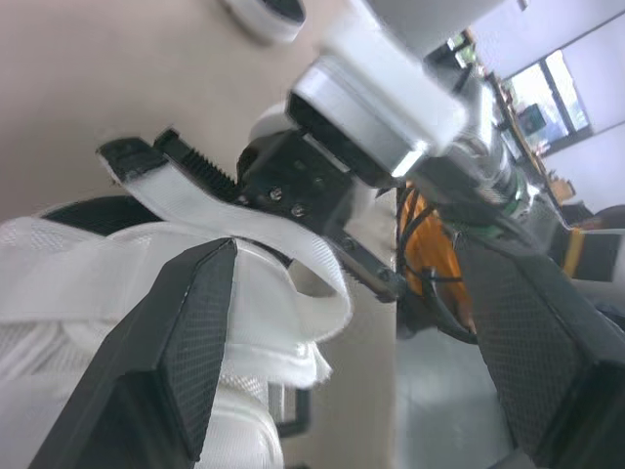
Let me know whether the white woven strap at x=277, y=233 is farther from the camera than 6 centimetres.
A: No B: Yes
B

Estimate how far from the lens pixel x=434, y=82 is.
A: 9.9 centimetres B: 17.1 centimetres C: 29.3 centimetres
A

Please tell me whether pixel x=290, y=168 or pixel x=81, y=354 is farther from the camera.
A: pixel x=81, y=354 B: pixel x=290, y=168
B

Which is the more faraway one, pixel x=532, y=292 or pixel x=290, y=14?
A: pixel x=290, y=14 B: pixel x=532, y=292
A

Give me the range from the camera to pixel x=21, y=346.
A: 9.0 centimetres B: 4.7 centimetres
A

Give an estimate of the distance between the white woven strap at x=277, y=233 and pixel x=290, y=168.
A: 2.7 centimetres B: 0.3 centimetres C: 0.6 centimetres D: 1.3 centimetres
A

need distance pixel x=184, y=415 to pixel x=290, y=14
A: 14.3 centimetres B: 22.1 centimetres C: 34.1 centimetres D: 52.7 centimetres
C

